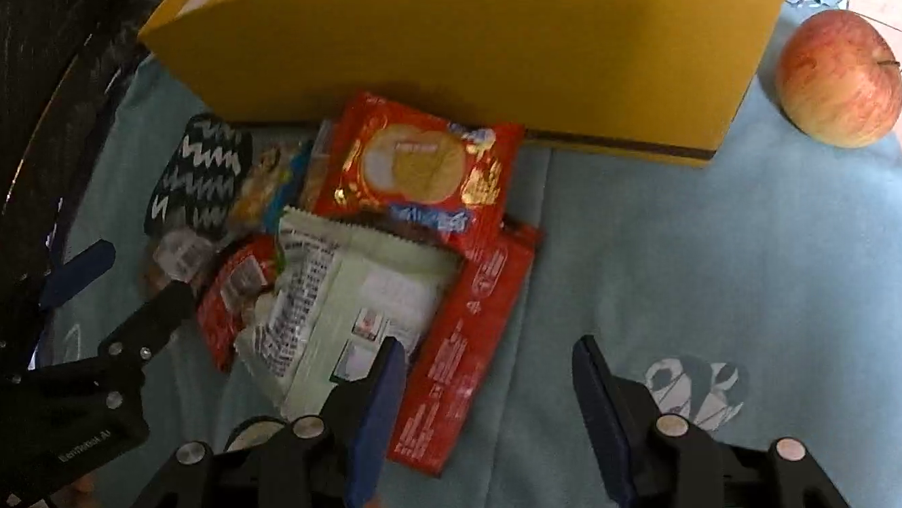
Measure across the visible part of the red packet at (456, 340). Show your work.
Actual span ≈ 2.9 cm
Opposite edges: (430, 329), (492, 357)
Span in pixels = √((492 - 430)² + (357 - 329)²) = 68 px
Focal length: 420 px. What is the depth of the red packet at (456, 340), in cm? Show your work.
Depth = focal length · actual span / span in pixels = 420 · 2.9 / 68 = 17.9 cm
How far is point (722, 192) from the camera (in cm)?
18.9
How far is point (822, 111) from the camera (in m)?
0.16
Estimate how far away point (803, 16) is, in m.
0.22
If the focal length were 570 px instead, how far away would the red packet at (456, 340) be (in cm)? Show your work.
Depth = focal length · actual span / span in pixels = 570 · 2.9 / 68 = 24.3 cm
